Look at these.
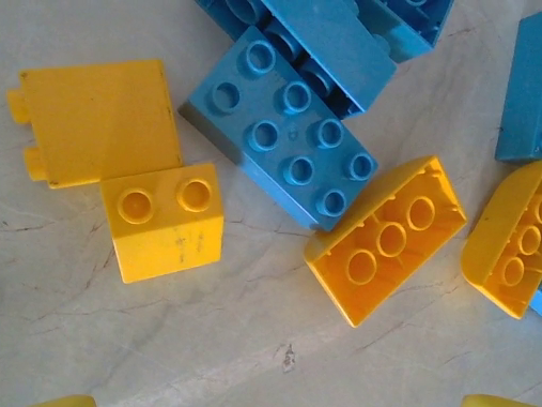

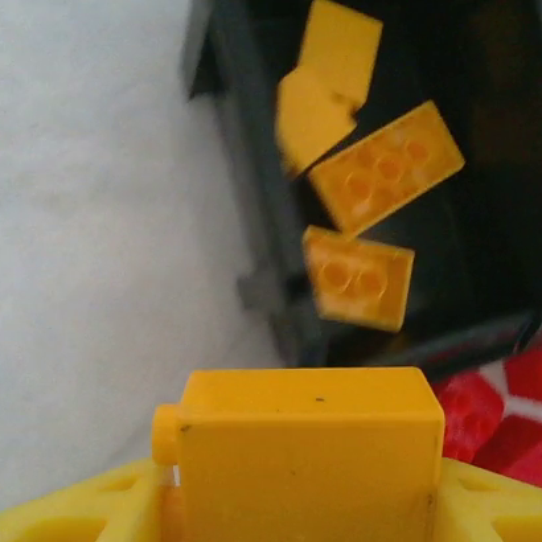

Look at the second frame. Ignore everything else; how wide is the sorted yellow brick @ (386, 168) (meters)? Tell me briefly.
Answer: The width of the sorted yellow brick @ (386, 168) is 0.031 m.
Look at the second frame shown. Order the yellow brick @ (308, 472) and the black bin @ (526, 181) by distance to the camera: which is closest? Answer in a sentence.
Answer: Looking at the yellow brick @ (308, 472) and the black bin @ (526, 181), the camera sits closer to the yellow brick.
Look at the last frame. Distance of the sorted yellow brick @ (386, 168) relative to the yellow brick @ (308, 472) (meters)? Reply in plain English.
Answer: Straight-line distance, the yellow brick @ (308, 472) to the sorted yellow brick @ (386, 168): 0.160 m.
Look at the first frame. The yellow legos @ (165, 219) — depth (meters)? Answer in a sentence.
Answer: The distance from the camera to the yellow legos @ (165, 219) is 0.115 m.
